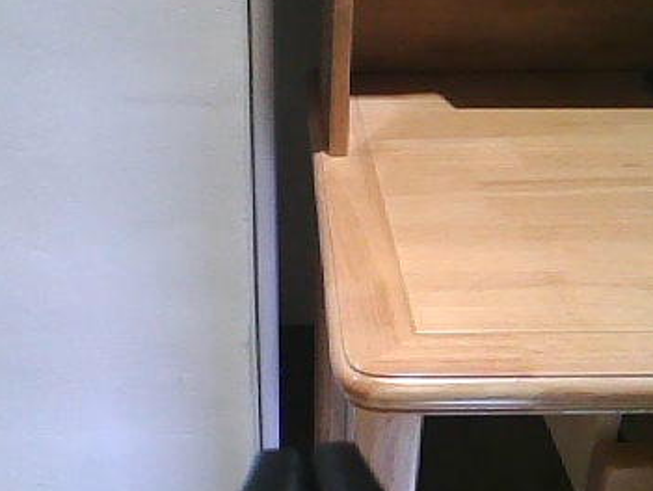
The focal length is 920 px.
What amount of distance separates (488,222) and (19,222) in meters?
0.35

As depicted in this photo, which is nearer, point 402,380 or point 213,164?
point 402,380

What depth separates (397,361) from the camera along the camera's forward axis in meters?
0.45

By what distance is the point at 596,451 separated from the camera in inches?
20.31

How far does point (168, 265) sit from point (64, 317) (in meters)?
0.10

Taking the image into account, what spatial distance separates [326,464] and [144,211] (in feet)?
2.06

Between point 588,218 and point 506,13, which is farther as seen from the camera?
point 506,13

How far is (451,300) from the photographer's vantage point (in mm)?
533

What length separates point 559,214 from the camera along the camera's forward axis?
2.079ft

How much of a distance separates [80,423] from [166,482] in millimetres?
100

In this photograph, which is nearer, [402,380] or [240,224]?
[402,380]

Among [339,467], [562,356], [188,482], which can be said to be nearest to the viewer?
[339,467]

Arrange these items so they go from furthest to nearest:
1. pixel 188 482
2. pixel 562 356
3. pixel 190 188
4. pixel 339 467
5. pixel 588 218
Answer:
pixel 188 482 → pixel 190 188 → pixel 588 218 → pixel 562 356 → pixel 339 467

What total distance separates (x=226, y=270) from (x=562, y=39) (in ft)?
1.36

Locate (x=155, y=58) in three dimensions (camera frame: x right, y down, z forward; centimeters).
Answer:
(-11.5, -12.6, 62.4)

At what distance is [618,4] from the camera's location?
0.89 metres

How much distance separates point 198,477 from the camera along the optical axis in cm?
83.2

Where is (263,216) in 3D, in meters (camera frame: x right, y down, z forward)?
(-0.048, -0.022, 0.707)

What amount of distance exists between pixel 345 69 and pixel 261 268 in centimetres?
16.7

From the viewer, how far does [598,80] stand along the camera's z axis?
89.1cm

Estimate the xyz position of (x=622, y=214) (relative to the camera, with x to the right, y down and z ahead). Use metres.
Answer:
(0.201, -0.020, 0.634)

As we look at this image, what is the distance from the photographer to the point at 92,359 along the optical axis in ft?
2.52

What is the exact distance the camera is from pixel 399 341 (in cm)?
46.7
